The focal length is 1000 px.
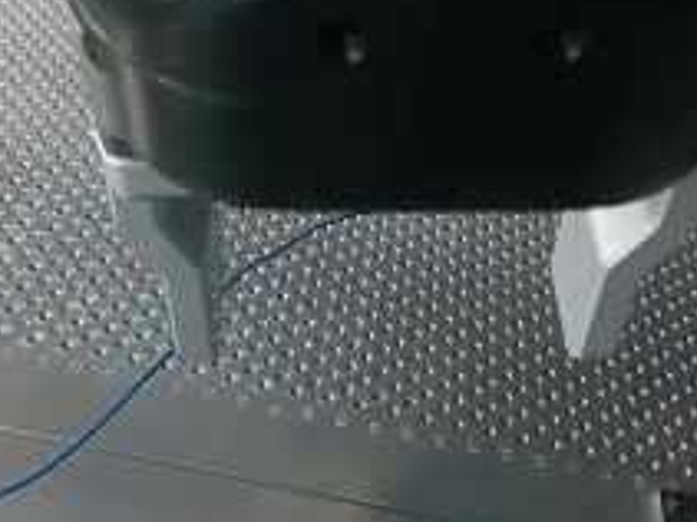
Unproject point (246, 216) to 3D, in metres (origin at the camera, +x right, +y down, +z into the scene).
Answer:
(-0.073, -0.032, 0.714)

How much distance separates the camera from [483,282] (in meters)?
0.708

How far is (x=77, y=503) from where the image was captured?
0.513m

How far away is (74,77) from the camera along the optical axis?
0.804 metres

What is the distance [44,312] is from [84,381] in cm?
6.1

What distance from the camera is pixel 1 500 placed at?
0.505m

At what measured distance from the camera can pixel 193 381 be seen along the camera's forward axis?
1.934ft

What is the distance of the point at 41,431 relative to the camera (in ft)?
1.776

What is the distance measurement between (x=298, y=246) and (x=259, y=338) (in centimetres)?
9.7

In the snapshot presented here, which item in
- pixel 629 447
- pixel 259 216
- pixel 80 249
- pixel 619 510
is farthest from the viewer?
pixel 259 216

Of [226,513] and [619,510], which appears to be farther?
[619,510]

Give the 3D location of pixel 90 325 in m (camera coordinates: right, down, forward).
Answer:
(-0.157, 0.039, 0.607)

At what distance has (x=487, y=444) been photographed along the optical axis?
1.954 ft

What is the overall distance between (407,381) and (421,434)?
0.042 meters

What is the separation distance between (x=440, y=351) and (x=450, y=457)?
0.086m

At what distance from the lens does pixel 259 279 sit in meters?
0.667

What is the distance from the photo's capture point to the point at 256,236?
70.0 cm

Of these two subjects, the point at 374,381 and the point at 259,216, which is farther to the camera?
the point at 259,216

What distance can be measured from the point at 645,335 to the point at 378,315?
18.8 cm

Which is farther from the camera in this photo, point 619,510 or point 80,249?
point 80,249

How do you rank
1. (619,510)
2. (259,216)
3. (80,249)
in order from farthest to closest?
(259,216) → (80,249) → (619,510)

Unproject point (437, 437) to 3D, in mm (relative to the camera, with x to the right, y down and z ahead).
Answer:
(53, 105, 593)

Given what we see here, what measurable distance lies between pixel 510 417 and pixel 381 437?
86 mm
